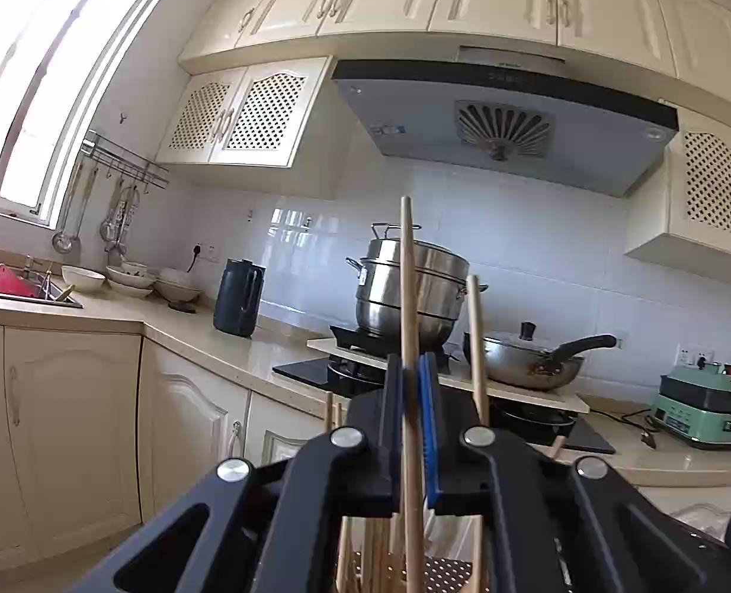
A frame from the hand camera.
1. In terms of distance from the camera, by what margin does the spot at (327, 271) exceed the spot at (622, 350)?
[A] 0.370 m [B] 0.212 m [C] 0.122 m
A
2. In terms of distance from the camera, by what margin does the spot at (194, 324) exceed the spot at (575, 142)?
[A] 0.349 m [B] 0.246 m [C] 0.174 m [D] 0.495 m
B
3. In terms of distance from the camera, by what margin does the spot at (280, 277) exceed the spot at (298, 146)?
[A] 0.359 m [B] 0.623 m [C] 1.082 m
A
